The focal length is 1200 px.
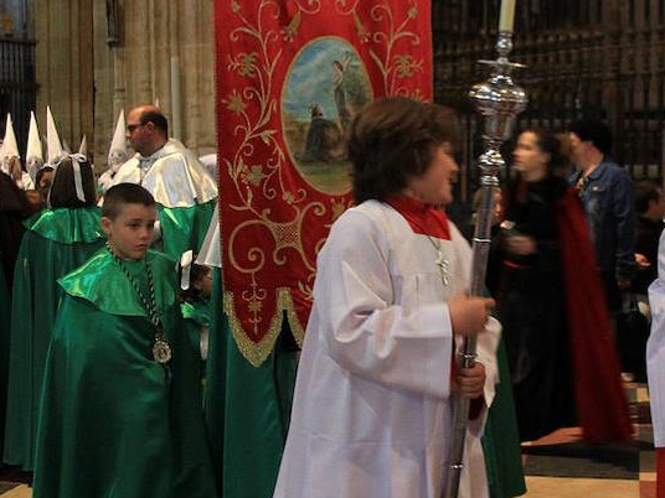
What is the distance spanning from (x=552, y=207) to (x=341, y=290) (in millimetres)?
2804

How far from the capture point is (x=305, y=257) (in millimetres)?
3815

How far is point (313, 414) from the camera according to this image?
2491 mm

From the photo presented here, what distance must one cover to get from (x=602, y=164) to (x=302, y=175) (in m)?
2.45

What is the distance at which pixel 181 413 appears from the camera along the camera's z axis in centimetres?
386

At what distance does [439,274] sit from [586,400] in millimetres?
2895

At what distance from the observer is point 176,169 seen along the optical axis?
5.13 m

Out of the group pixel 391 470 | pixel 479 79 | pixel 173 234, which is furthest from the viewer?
pixel 479 79

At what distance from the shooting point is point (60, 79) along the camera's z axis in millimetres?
24233

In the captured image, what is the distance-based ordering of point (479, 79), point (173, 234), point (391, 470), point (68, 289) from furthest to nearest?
point (479, 79), point (173, 234), point (68, 289), point (391, 470)

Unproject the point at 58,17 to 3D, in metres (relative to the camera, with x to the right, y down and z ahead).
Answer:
(-5.36, -4.56, 24.22)

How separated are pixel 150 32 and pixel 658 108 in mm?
6029

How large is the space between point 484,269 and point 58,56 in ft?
74.9

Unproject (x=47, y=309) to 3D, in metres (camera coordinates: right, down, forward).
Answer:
(-1.20, 0.26, 5.20)

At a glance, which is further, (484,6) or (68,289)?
(484,6)

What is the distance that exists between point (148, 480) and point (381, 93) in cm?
142

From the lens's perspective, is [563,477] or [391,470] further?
[563,477]

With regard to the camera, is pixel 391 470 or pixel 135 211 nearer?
pixel 391 470

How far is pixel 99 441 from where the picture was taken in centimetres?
365

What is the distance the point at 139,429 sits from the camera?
3.65 meters

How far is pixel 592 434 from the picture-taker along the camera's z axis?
5.27m

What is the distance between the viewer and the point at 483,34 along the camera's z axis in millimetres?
9207

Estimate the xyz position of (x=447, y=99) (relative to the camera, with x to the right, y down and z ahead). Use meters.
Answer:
(0.92, -1.19, 9.53)
